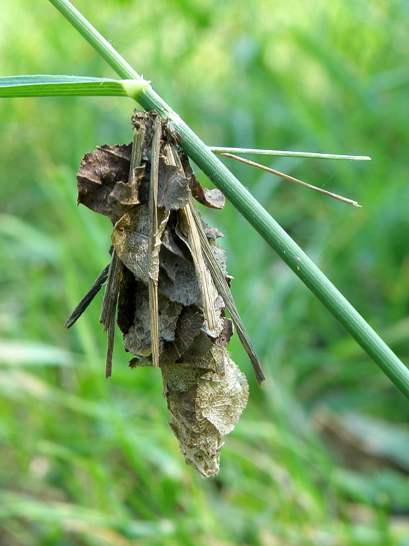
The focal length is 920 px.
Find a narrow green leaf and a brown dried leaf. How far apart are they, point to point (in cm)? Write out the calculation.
Narrow green leaf: at (287, 154), depth ≈ 8.6 cm
Brown dried leaf: at (107, 180), depth ≈ 8.9 cm
Gap in the image plane ≈ 1.7 cm
Depth gap = 8.9 - 8.6 = 0.3 cm
Distance = √(gap in the image plane² + depth gap²) = √(1.7² + 0.3²) = 1.7 cm
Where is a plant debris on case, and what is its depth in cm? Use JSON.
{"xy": [168, 284], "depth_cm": 8.9}
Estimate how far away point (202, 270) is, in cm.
8.7
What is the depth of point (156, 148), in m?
0.085
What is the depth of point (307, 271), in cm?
8.4
